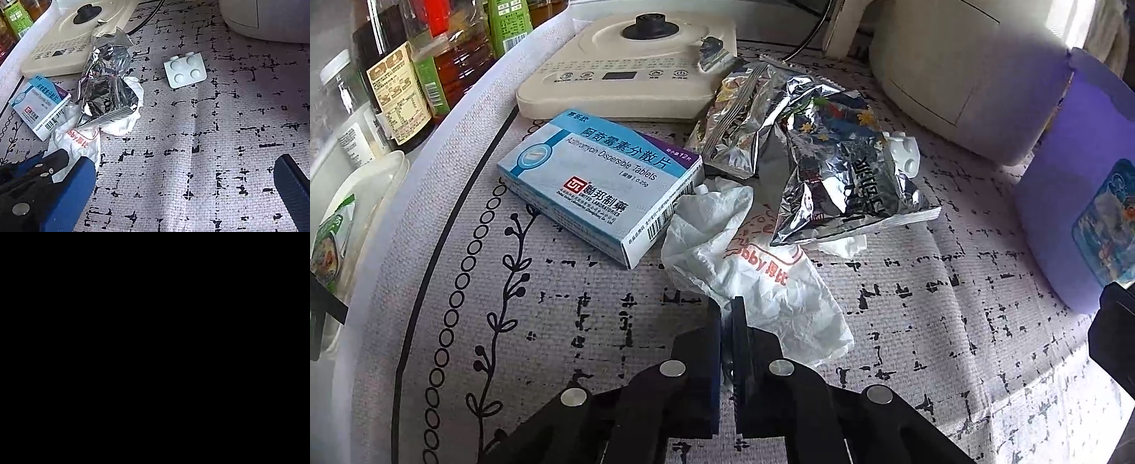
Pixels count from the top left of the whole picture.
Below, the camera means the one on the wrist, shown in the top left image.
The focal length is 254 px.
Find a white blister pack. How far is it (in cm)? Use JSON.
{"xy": [185, 71], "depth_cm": 27.0}
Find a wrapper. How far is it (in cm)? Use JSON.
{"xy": [78, 135], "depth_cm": 24.0}
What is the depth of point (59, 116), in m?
0.263
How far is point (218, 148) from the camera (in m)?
0.210
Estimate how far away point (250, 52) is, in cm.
29.3
